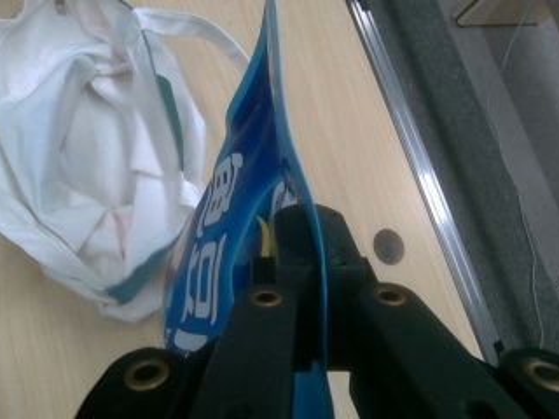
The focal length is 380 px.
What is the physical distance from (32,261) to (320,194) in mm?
335

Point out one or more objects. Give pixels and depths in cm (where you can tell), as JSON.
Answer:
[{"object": "pouch", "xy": [236, 227]}, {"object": "metal rail", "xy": [423, 175], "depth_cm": 56.2}]

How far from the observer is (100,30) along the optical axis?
16.08 inches

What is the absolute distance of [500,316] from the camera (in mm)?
1296

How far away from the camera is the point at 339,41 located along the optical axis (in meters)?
0.571

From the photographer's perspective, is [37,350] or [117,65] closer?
[37,350]

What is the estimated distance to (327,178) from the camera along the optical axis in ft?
1.662

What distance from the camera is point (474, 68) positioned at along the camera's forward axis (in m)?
1.552

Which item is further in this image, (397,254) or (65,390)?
(397,254)

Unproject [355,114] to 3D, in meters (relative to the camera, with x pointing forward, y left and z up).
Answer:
(0.547, -0.108, 0.136)

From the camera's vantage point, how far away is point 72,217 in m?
0.339

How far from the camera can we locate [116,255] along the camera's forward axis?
350mm

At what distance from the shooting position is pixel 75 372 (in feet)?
1.188

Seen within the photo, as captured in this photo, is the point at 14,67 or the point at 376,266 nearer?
the point at 14,67

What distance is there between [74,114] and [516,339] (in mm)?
1457

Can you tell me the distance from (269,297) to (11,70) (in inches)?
17.53

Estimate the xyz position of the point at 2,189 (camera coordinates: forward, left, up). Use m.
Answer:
(0.347, 0.260, 0.019)

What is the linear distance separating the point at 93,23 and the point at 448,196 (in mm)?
1245
